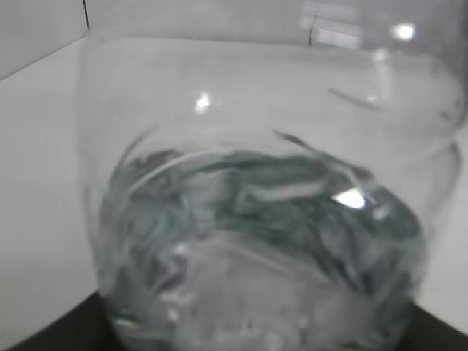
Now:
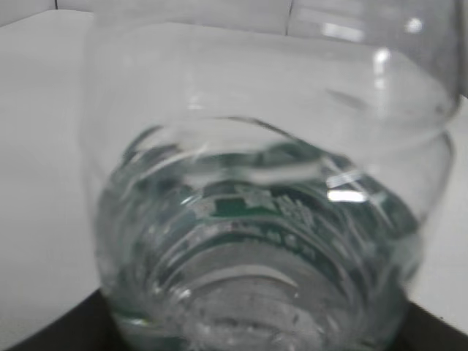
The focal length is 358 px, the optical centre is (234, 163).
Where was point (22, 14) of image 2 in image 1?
[58, 45]
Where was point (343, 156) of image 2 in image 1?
[372, 174]
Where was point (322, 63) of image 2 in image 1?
[348, 74]
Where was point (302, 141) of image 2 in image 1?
[330, 161]
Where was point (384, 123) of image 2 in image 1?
[413, 136]
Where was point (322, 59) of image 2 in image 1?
[348, 69]
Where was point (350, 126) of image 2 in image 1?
[379, 142]
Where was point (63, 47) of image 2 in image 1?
[98, 77]
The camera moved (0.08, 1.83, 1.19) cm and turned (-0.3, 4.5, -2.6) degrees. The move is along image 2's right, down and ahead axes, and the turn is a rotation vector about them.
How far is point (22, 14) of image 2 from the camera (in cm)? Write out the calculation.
Same point in image 1: (58, 45)
Lens distortion: small
Corrected for the turn = (58, 45) rotated by (0.3, -4.5, 2.6) degrees = (27, 29)
Disparity in y = 29 − 14 = 15 px
Pixels from centre = 29 − 163 = -134 px
Depth = (focal length × move down − pixels from centre × move ahead) ÷ disparity = (358 × 1.83 − (-134) × 1.19) ÷ 15 = (655.14 − (-159.46)) ÷ 15 = 814.6 ÷ 15 = 54.3 cm
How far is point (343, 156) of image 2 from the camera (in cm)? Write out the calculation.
Same point in image 1: (372, 174)
Lens distortion: small
Corrected for the turn = (372, 174) rotated by (0.3, -4.5, 2.6) degrees = (340, 177)
Disparity in y = 177 − 156 = 21 px
Pixels from centre = 177 − 163 = 14 px
Depth = (focal length × move down − pixels from centre × move ahead) ÷ disparity = (358 × 1.83 − 14 × 1.19) ÷ 21 = (655.14 − 16.66) ÷ 21 = 638.48 ÷ 21 = 30.4 cm
